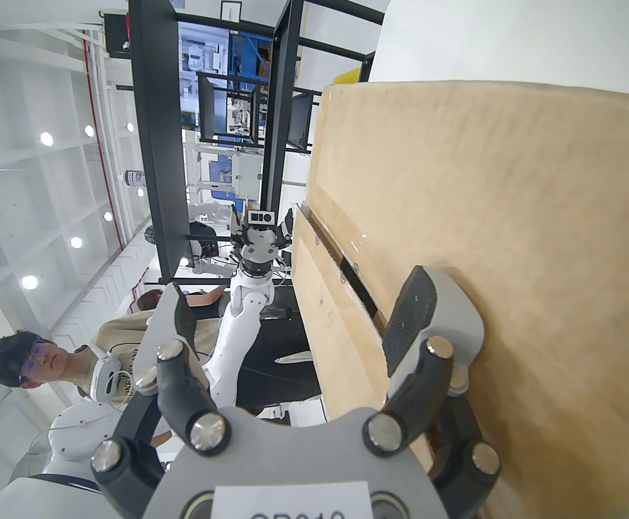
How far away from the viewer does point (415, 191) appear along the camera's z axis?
11.6 centimetres

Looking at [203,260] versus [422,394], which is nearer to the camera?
[422,394]

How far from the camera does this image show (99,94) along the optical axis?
3.690 meters

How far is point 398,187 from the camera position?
0.129 metres

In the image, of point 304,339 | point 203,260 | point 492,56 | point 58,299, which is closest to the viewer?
point 492,56

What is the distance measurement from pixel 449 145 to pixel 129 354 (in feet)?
3.280

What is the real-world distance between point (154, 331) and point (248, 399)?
2.718 feet

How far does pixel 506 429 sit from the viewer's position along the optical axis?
0.241 ft

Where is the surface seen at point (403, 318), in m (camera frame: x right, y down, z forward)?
(0.037, 0.025, 0.091)

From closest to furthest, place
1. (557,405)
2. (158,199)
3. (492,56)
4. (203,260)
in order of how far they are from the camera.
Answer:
1. (557,405)
2. (492,56)
3. (158,199)
4. (203,260)

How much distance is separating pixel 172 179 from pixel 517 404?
0.819 metres

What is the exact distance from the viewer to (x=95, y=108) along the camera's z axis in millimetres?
3746

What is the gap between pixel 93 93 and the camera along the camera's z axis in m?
3.678

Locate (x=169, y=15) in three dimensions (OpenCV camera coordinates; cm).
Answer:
(-35.1, -61.5, 55.0)

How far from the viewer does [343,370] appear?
183 millimetres

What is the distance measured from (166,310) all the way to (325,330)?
153mm

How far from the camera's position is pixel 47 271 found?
10.247 feet

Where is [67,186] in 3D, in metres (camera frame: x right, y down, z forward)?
(-3.702, -1.066, 3.451)

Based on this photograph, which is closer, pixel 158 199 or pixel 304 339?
pixel 158 199

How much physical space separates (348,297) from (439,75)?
1.089 feet

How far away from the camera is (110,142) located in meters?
3.944

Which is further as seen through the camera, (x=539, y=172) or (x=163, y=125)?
(x=163, y=125)

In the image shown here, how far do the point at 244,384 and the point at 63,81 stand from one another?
5191 mm
